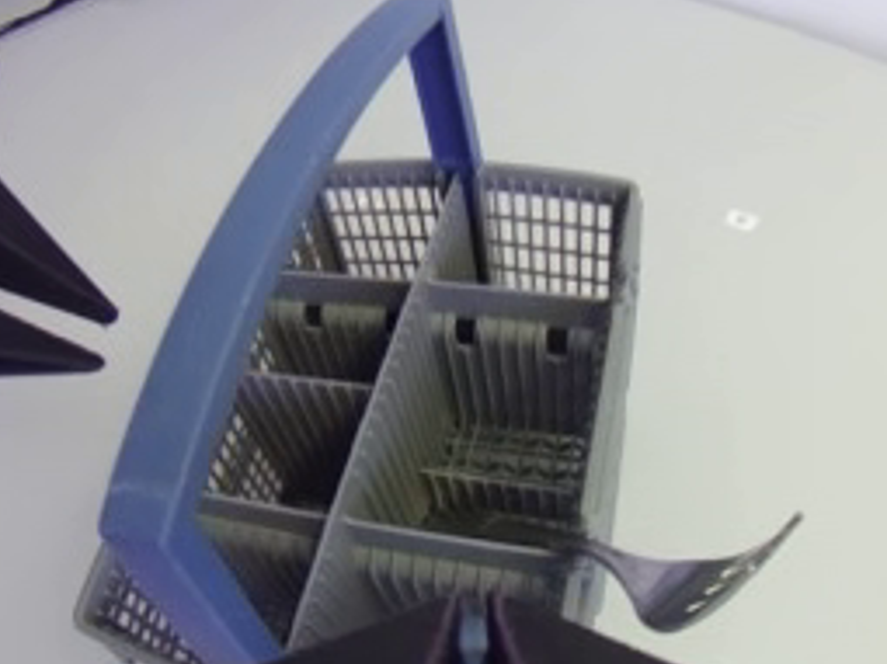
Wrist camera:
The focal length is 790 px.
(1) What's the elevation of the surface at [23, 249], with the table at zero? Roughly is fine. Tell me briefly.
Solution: Its height is 18 centimeters.
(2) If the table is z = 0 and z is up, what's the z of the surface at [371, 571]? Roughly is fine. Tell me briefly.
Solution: Its height is 10 centimeters.
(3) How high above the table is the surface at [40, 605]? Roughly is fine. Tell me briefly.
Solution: It's 0 centimeters up.
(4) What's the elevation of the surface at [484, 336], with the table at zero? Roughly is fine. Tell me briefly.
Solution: It's 9 centimeters up.
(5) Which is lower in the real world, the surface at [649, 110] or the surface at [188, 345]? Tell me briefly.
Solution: It's the surface at [649, 110].
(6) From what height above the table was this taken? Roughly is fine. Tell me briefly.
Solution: The camera is at 32 centimeters.
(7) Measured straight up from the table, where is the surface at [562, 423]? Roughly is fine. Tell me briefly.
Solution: Its height is 4 centimeters.
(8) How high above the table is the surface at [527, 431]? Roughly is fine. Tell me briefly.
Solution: Its height is 4 centimeters.
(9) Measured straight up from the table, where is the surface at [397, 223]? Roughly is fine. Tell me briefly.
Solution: Its height is 9 centimeters.
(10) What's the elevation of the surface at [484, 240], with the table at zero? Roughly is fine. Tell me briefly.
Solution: Its height is 9 centimeters.
